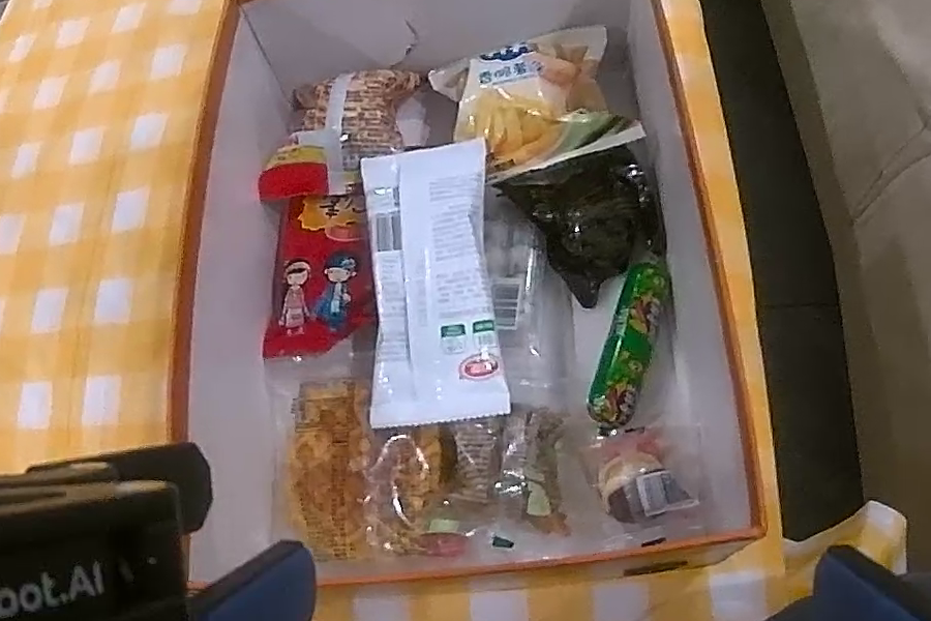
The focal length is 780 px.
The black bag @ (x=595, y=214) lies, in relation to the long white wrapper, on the right side of it in the image.
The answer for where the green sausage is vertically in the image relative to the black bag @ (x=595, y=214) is down.
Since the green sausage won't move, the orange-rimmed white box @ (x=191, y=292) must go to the right in the image to meet it.
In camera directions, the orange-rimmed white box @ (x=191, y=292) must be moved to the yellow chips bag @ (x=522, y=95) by 5 inches right, 4 inches up and 3 inches forward.
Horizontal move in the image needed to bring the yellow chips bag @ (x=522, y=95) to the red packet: left.
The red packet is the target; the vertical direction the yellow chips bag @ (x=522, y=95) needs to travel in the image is down.
